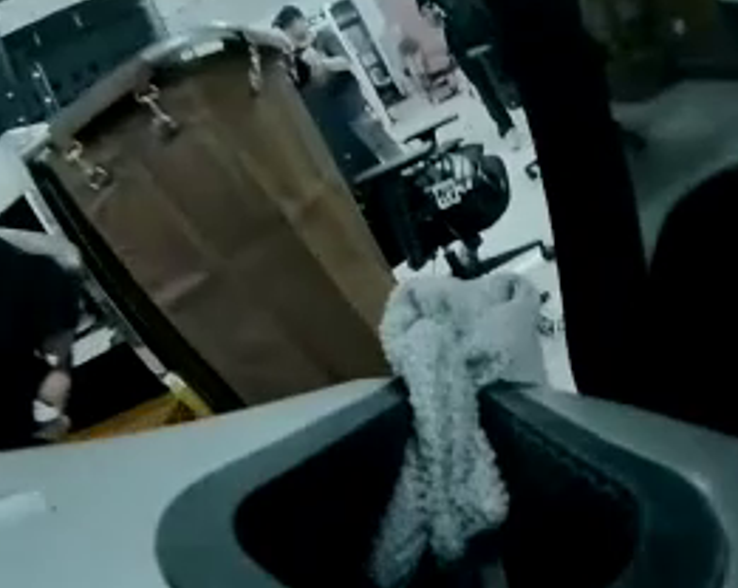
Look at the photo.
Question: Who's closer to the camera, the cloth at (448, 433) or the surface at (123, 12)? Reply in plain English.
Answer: From the camera's viewpoint, the closer of the cloth at (448, 433) and the surface at (123, 12) is the cloth at (448, 433).

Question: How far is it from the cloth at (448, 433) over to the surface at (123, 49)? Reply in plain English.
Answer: The cloth at (448, 433) and the surface at (123, 49) sit about 165 cm from each other.

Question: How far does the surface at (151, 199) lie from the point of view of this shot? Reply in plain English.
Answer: Looking through the camera, the surface at (151, 199) is about 53 cm away.

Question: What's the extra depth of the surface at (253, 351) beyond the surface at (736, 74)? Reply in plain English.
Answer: The depth of the surface at (253, 351) minus the depth of the surface at (736, 74) comes out to 54 cm.

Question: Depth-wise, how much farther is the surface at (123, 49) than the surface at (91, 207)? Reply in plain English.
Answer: Behind the surface at (91, 207), at a greater camera distance, sits the surface at (123, 49), by 73 cm.

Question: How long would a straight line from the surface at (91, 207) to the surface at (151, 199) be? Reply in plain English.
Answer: The vector from the surface at (91, 207) to the surface at (151, 199) has a length of 8 cm.

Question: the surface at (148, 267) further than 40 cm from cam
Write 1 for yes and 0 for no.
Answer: 1

